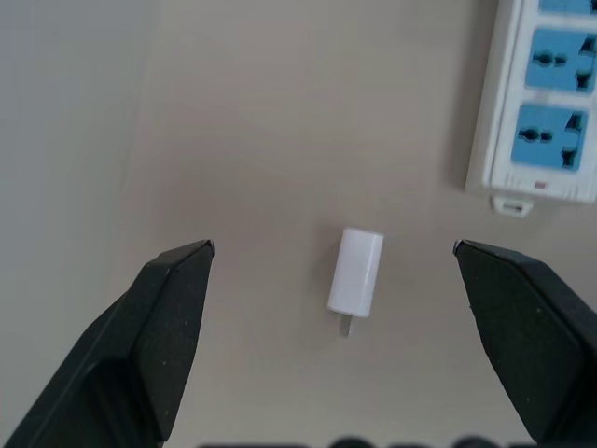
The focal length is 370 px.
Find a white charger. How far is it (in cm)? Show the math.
Pixel: (356, 271)
Edges: (333, 279), (374, 287)
Size in pixels = sqrt((374 - 333)^2 + (287 - 279)^2) = 42 px
Real size: about 2.2 cm
Depth = focal length * real size / size in pixels = 370 * 2.2 / 42 = 19.4 cm
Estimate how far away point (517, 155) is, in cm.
18.1
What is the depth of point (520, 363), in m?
0.075
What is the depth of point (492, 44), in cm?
20.3
